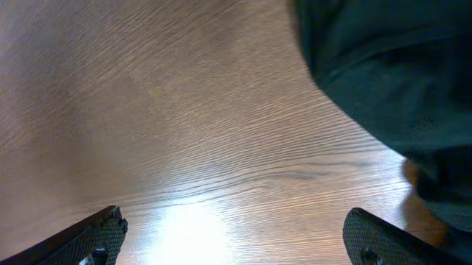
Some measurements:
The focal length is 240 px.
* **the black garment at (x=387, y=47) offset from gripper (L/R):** right 0.10 meters
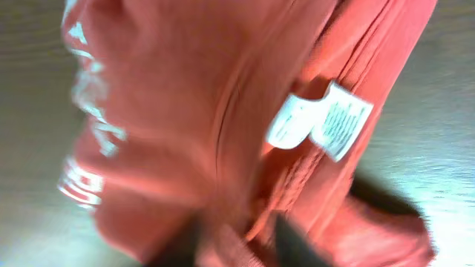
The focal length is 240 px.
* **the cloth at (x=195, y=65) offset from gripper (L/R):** left 0.03 meters
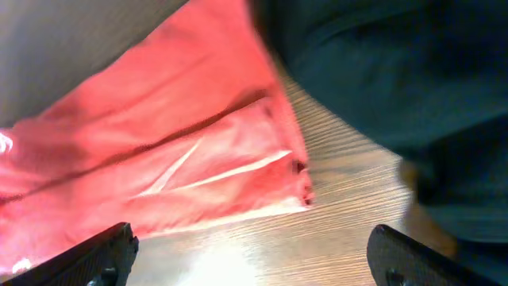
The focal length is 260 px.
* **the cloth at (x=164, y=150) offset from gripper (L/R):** left 0.09 meters
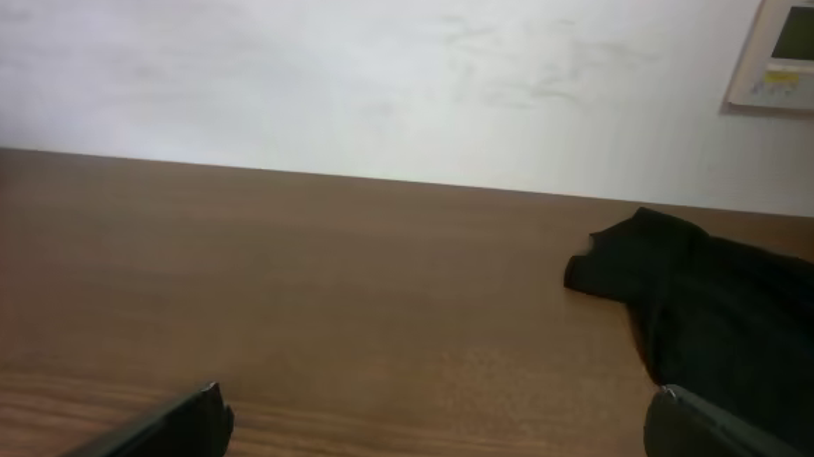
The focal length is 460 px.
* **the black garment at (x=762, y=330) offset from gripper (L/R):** right 0.26 meters
